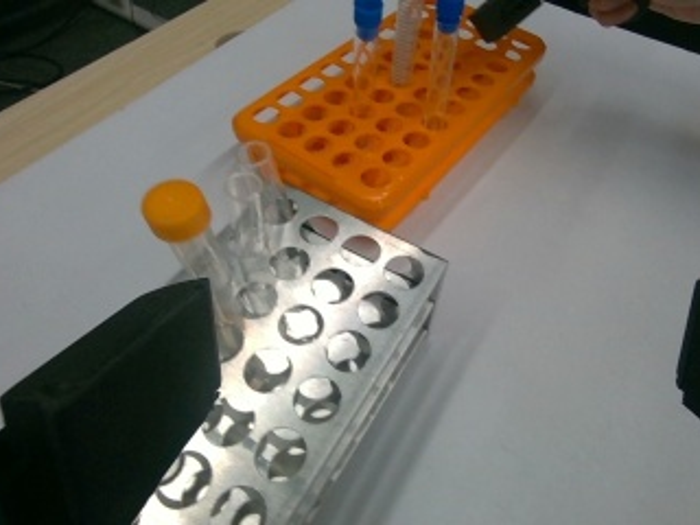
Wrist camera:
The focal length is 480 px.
Would pushing the blue-capped tube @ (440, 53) away from the orange cap @ (173, 204) send it rightward in this image? -> yes
If a printer prints this photo starting from its bottom edge, which of the blue-capped tube or the orange cap @ (173, 204) gets printed first? -> the orange cap
Horizontally in the camera view, the space between the blue-capped tube and the orange cap @ (173, 204) lies on which side of the orange cap @ (173, 204), right or left? -> right
If a torch held at the camera lights two identical objects, which ends up lit more weakly, the orange cap @ (173, 204) or the blue-capped tube? -> the blue-capped tube
